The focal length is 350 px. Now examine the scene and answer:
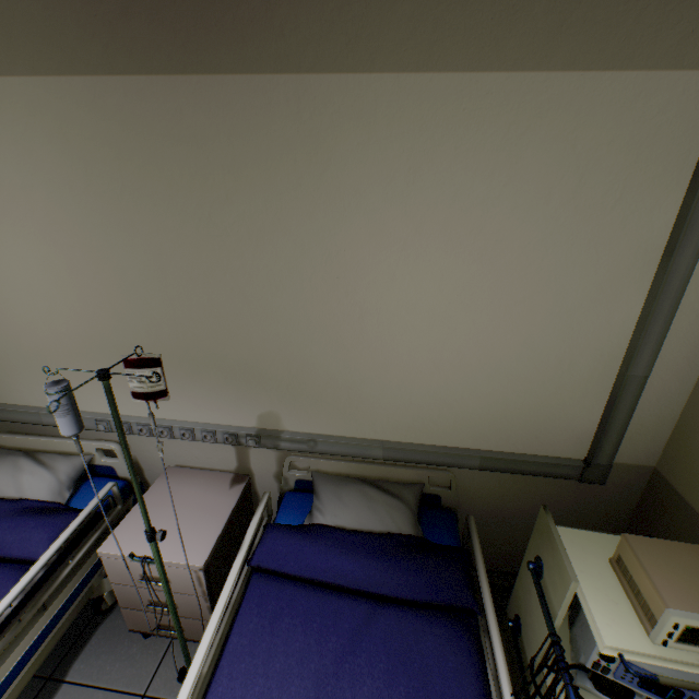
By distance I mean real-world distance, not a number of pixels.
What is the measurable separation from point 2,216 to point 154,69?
40.8 inches

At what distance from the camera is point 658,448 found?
67.0 inches

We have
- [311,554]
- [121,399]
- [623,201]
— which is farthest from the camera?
[121,399]

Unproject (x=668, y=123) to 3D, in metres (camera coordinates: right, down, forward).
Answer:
(1.10, -0.78, 1.20)

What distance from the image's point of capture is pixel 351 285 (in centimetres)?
156

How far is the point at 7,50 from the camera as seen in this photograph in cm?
136

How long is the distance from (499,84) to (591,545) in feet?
5.15

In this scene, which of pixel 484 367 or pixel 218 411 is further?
pixel 218 411

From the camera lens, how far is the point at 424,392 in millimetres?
1736

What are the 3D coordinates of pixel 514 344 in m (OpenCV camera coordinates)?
(0.75, -0.02, 1.58)

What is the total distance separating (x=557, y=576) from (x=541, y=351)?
88cm

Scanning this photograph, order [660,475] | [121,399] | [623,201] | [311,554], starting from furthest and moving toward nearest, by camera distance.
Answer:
[121,399], [660,475], [311,554], [623,201]

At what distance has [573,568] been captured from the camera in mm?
1042

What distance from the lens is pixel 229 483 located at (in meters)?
1.98

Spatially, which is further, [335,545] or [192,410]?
[192,410]

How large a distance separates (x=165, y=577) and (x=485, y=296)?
1607 mm

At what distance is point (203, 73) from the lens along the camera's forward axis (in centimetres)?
131

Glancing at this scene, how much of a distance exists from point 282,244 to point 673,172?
1.49 meters

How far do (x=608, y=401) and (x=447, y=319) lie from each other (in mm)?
852

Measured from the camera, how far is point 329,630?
136 centimetres

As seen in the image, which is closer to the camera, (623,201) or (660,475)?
(623,201)

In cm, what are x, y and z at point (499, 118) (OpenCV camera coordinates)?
(54, -83, 125)

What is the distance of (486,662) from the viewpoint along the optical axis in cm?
134
